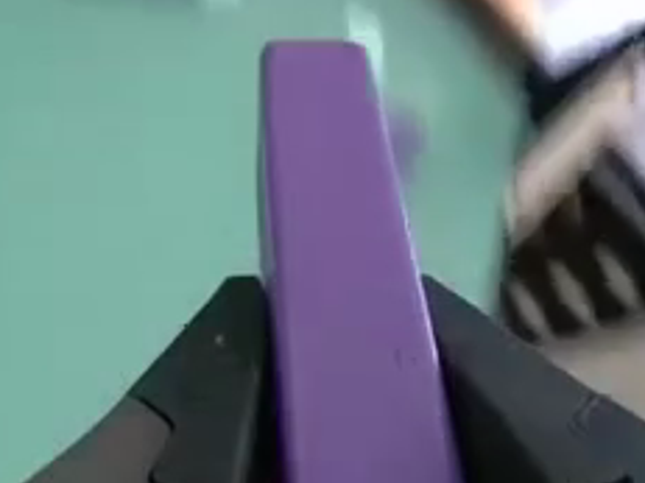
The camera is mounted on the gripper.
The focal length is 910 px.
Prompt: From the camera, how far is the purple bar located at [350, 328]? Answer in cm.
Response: 8.8

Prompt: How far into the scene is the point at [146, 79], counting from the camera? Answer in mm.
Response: 453

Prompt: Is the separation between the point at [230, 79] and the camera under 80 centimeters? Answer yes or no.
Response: yes

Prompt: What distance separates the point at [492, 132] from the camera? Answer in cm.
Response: 68.7

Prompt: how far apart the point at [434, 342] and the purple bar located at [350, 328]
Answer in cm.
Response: 0.8

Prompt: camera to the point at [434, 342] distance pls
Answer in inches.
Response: 3.4

